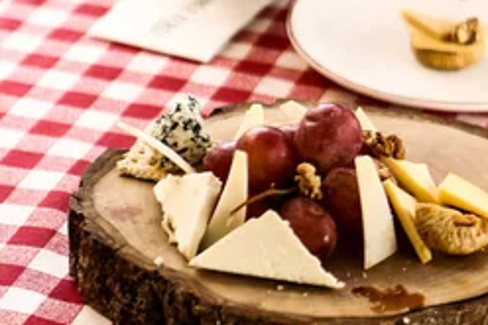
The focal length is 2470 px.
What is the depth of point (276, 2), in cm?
158.8
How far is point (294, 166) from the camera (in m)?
1.242
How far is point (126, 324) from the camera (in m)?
1.221
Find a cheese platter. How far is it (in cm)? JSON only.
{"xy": [317, 247], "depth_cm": 121.3}
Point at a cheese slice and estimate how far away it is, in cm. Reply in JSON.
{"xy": [266, 255], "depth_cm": 120.1}
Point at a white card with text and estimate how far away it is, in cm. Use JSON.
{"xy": [199, 0], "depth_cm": 156.3}
